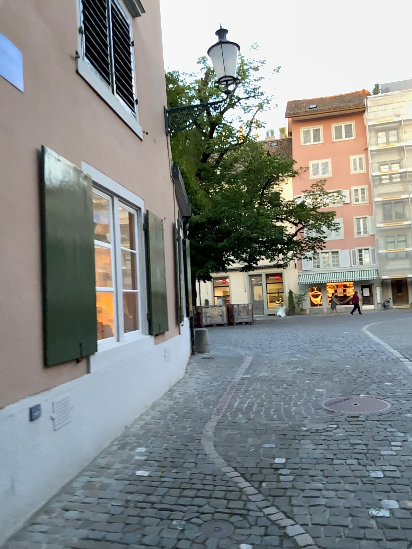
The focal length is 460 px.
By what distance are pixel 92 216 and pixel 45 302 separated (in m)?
1.16

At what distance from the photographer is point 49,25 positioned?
11.1ft

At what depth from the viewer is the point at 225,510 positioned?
2.72m

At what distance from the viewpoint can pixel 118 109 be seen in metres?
4.81

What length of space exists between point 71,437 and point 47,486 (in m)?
0.40

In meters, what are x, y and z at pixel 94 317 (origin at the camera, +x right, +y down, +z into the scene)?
(-0.94, 0.42, 3.89)

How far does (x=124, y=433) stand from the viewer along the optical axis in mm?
4148

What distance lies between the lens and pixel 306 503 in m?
2.76

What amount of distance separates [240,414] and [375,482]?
1857 millimetres

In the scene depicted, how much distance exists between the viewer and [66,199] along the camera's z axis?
3.35 m

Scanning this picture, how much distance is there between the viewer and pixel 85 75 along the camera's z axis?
405cm

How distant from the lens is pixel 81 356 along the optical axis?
349 cm

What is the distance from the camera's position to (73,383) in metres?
3.33

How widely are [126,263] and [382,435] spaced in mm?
2919

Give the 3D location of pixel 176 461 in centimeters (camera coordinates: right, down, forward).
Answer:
(-22, 147, 349)

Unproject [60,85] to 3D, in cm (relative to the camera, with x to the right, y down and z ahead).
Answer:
(-110, -139, 349)

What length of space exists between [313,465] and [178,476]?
975 mm

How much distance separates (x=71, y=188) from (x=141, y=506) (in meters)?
2.24
